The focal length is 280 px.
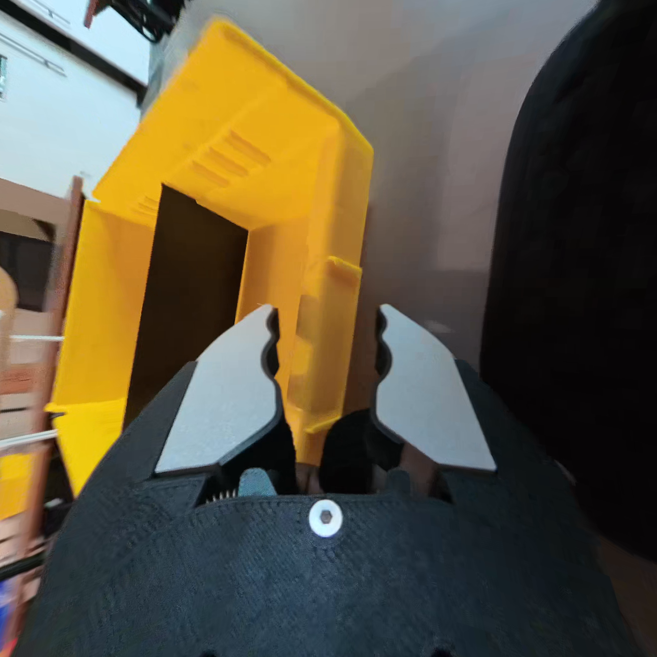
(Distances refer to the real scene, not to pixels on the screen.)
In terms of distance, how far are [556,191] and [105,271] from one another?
0.367m

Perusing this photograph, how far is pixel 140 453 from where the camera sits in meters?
0.064

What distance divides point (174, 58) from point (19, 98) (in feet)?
14.766

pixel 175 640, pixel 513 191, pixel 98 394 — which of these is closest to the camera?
pixel 175 640

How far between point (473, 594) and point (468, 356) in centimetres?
9.9

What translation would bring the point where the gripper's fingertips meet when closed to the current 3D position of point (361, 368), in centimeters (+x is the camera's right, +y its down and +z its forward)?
(2.1, 3.4, 2.1)

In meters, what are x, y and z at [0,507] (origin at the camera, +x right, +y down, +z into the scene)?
(-1.591, 0.870, 1.339)

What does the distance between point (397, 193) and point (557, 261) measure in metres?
0.094

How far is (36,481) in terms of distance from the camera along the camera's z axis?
1.234 m

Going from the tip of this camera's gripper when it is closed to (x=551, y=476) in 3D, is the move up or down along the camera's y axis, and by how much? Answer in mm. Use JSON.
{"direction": "down", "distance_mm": 42}

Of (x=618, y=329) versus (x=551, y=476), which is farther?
(x=618, y=329)

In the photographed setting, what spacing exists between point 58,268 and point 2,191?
3489 mm

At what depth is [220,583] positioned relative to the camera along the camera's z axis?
4.2 cm

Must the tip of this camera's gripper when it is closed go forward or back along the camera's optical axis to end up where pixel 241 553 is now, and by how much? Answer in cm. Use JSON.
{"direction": "back", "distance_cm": 9.8}

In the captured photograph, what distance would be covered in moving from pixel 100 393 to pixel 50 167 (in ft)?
15.360

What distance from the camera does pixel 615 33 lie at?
88 millimetres

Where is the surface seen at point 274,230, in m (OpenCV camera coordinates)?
(-0.045, -0.083, 0.232)

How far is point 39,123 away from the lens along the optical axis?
314.8cm

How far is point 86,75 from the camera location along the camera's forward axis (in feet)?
11.056

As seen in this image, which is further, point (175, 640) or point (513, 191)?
point (513, 191)

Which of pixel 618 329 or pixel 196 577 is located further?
pixel 618 329

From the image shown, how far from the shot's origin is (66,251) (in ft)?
4.074

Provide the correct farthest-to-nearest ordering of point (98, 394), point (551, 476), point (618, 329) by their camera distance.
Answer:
1. point (98, 394)
2. point (618, 329)
3. point (551, 476)

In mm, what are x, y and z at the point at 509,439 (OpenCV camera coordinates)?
(44, 27, 67)

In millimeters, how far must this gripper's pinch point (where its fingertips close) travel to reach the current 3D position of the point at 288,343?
72

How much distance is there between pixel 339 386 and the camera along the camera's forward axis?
0.136 m

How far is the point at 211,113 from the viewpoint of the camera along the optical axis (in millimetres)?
131
